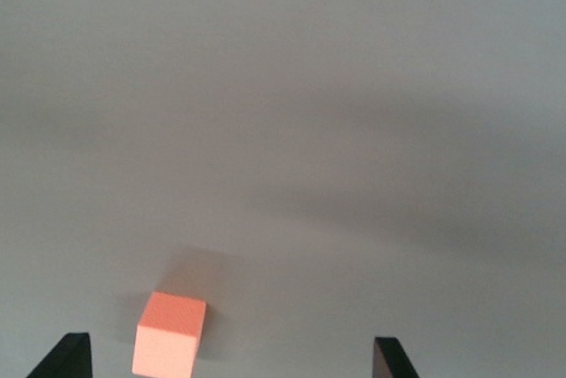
Measured sideways from the fingers, the position of the orange block @ <170, 335> is 8.4 cm left.
The orange block @ <170, 335> lies ahead of the gripper tips, along the gripper axis, by 29.8 cm.
